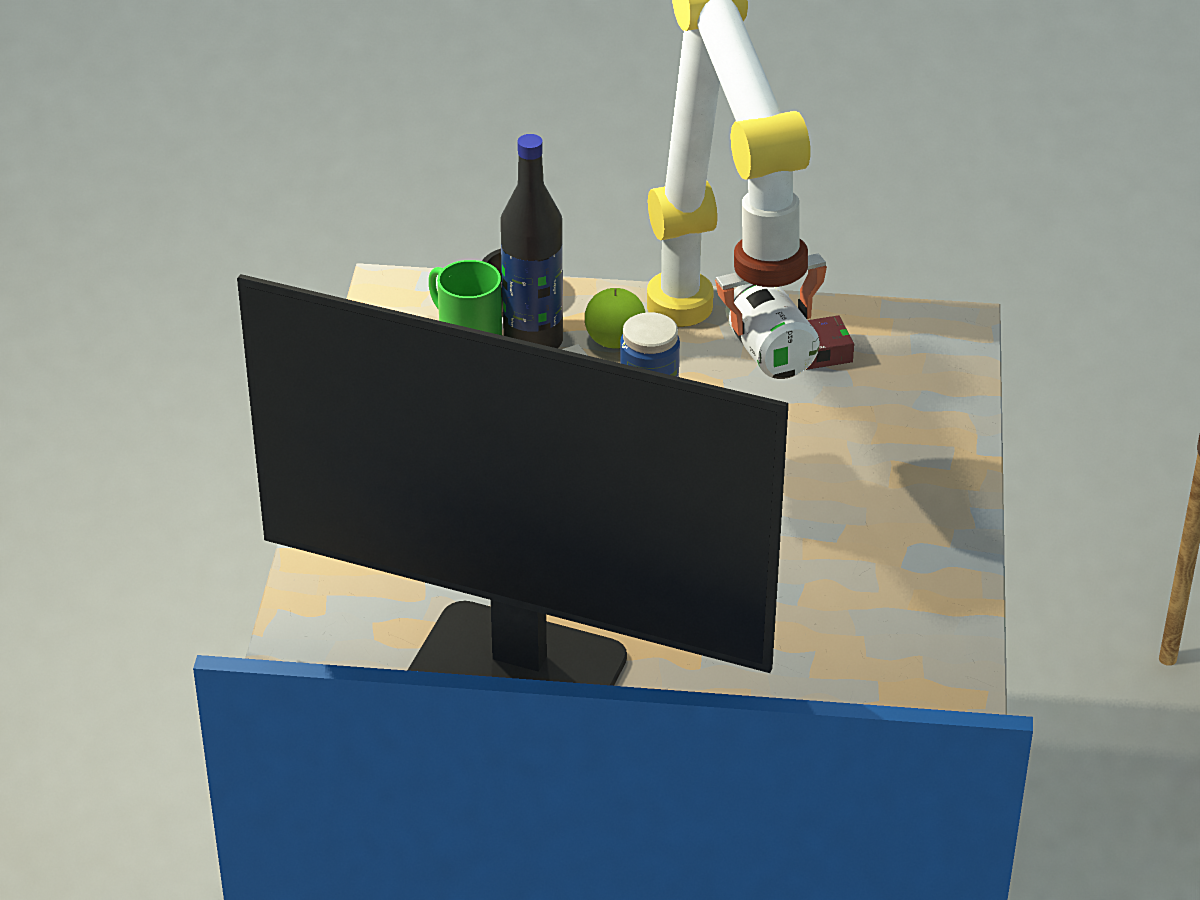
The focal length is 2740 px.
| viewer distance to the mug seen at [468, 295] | 3.48 metres |
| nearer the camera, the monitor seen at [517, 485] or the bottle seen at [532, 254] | The monitor |
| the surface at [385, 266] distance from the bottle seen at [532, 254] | 0.32 metres |
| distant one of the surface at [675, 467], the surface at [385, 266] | The surface at [385, 266] |
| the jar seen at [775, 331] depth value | 3.12 metres |
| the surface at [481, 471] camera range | 2.85 metres |
